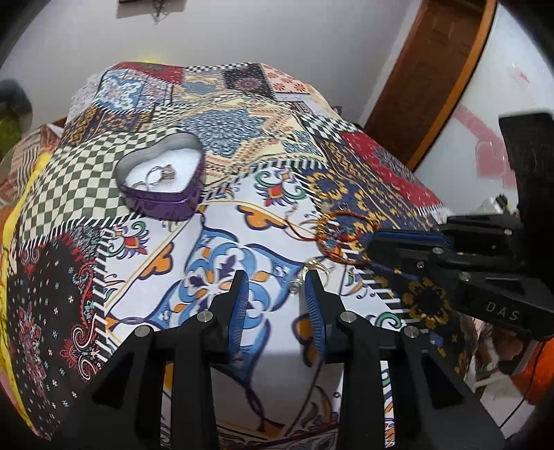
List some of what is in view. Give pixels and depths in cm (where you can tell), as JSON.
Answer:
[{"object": "gold ring", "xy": [312, 263]}, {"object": "wooden door", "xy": [433, 69]}, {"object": "purple heart-shaped tin", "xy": [163, 180], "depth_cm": 17.6}]

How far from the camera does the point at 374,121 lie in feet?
6.057

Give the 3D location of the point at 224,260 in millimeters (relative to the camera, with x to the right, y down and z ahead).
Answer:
(-35, 25, 136)

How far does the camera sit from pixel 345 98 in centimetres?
172.8

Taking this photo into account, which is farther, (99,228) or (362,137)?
(362,137)

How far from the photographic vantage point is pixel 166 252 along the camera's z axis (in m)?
0.159

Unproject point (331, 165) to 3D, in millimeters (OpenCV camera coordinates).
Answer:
(67, -71, 251)

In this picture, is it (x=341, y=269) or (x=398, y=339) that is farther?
(x=341, y=269)

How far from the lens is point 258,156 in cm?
22.3

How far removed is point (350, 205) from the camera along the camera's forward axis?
193mm

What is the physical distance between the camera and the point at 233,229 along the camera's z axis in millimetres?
154

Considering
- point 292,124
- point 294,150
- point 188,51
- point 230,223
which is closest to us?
point 230,223

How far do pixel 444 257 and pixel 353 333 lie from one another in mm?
69

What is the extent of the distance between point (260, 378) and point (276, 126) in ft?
0.914

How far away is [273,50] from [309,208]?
152.0cm

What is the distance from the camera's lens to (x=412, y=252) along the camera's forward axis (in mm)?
107

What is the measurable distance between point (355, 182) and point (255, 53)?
56.38 inches

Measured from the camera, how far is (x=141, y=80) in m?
0.366
